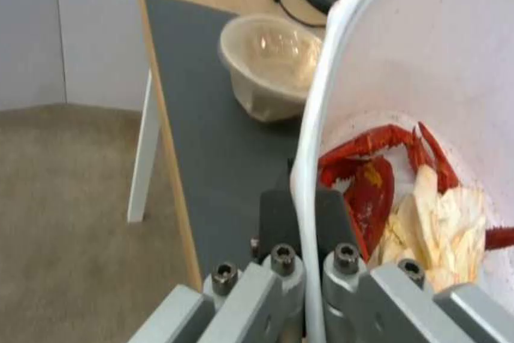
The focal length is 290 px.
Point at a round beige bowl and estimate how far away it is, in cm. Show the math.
Position in the image: (270, 55)
Endpoints: (249, 114), (277, 17)
Size in pixels = √((277 − 249)² + (114 − 17)²) = 101 px
Physical size ≈ 14.8 cm
Distance from the camera = focal length × physical size ÷ size in pixels = 290 × 14.8 ÷ 101 = 42.5 cm
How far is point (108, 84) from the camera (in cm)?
129.8
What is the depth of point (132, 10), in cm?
115.8
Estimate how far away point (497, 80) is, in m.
0.193
